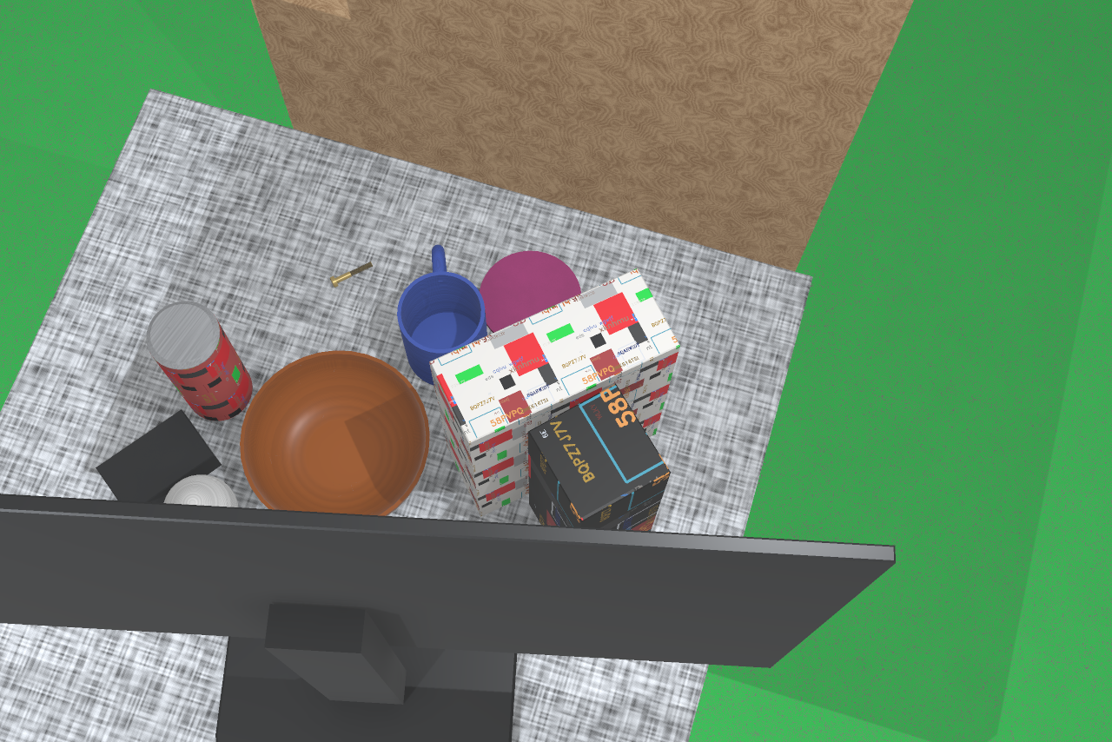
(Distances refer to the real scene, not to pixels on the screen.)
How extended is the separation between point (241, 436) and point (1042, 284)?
1279 millimetres

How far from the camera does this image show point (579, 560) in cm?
65.0

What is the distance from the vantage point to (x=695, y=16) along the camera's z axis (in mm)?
1227

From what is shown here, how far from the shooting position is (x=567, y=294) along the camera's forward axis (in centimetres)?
116.9

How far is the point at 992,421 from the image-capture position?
188.6 centimetres

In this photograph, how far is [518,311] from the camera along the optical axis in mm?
1163

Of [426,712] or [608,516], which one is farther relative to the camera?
[426,712]

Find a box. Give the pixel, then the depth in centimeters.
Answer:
[595,467], 91.6 centimeters

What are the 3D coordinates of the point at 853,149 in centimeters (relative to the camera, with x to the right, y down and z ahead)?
(42.8, -31.9, 202.0)

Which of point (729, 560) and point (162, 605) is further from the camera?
point (162, 605)

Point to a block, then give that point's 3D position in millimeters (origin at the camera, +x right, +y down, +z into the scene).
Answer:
(158, 461), at (-309, 71, 1091)

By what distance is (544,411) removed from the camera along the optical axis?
36.59 inches

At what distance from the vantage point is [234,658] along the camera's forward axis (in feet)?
3.48

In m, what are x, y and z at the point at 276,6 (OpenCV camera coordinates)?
(-0.284, -0.371, 1.429)

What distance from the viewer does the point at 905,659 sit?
1.78 meters

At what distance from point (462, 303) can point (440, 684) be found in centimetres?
30.1

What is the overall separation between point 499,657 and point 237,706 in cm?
19.8

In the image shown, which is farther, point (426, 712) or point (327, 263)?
point (327, 263)

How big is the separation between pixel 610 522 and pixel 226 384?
0.32 m
